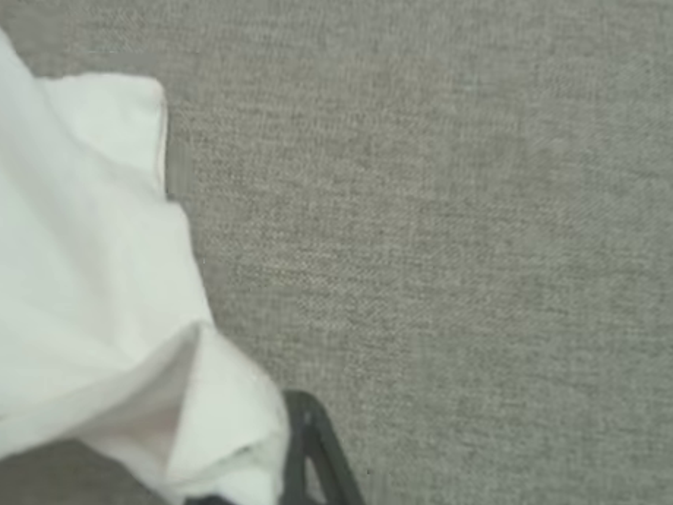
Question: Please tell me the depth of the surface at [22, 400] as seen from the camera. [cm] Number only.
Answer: 10.9

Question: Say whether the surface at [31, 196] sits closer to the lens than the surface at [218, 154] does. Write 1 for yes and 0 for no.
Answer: 1

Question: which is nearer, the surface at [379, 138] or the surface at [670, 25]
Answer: surface at [379, 138]

